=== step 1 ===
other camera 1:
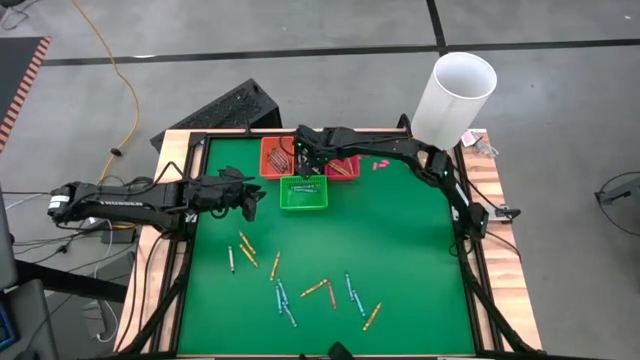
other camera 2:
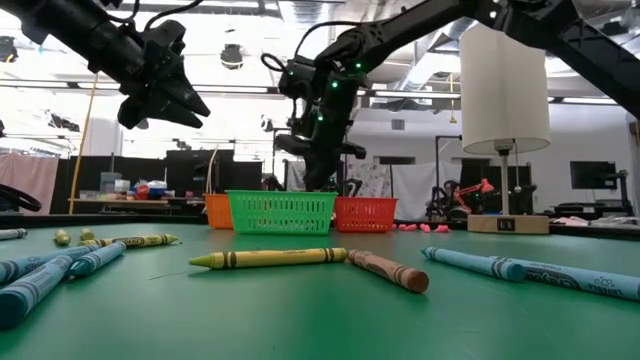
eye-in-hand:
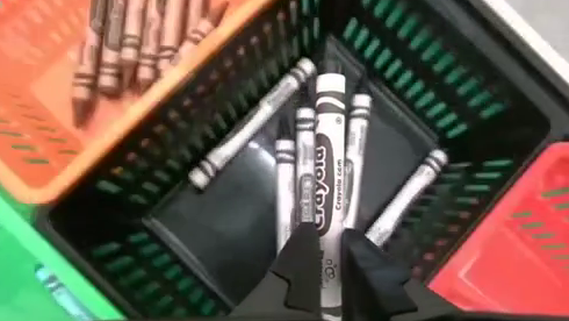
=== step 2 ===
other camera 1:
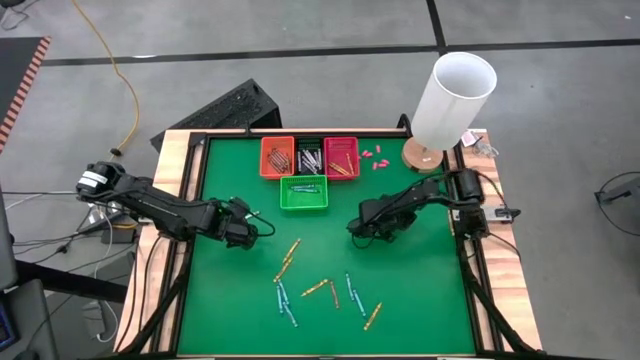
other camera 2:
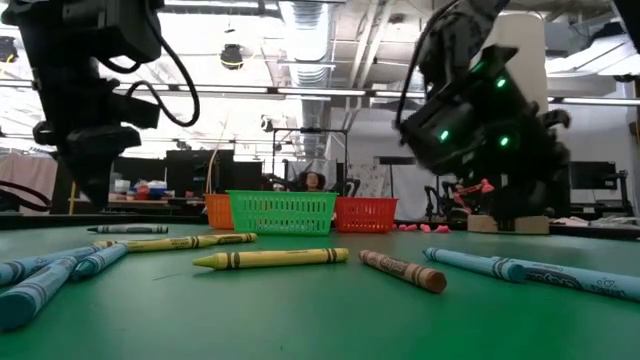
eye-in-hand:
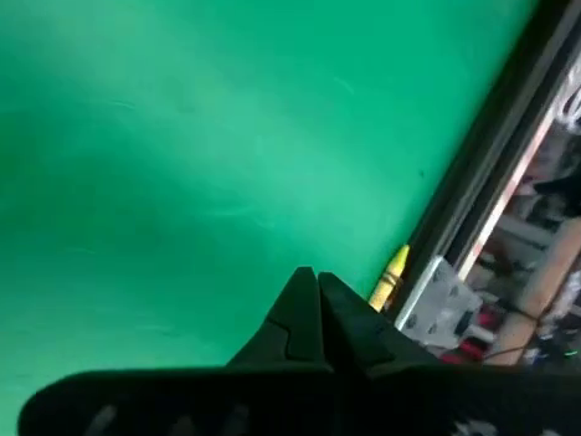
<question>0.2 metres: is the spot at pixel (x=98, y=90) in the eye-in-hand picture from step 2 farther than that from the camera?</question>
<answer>No.</answer>
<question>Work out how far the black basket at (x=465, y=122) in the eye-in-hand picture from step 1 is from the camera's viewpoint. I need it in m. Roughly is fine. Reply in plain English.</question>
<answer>The black basket at (x=465, y=122) in the eye-in-hand picture from step 1 sits about 0.17 metres away.</answer>
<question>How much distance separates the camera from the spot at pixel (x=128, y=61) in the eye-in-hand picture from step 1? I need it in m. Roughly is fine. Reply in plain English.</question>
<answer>The camera is 0.18 metres from the spot at pixel (x=128, y=61) in the eye-in-hand picture from step 1.</answer>
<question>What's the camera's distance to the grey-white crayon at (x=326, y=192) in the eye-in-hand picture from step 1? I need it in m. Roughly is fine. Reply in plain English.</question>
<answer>It's about 0.11 metres away.</answer>
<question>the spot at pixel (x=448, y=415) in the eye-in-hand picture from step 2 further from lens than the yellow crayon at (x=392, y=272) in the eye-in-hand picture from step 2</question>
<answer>No.</answer>
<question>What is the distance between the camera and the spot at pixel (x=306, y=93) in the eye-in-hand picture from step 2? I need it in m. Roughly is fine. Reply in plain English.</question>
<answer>Maybe 0.15 metres.</answer>
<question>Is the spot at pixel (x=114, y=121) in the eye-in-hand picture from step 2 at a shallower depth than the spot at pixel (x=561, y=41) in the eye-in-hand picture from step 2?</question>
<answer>Yes.</answer>
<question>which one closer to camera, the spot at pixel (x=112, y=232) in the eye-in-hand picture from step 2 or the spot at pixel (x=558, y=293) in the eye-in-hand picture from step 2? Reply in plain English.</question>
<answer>I'd say the spot at pixel (x=112, y=232) in the eye-in-hand picture from step 2.</answer>
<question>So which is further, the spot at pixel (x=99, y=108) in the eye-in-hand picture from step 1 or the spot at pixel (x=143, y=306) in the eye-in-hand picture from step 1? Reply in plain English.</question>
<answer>The spot at pixel (x=99, y=108) in the eye-in-hand picture from step 1 is the more distant one.</answer>
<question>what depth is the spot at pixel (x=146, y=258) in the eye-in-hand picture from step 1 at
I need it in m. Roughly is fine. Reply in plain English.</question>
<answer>Depth: 0.15 metres.</answer>
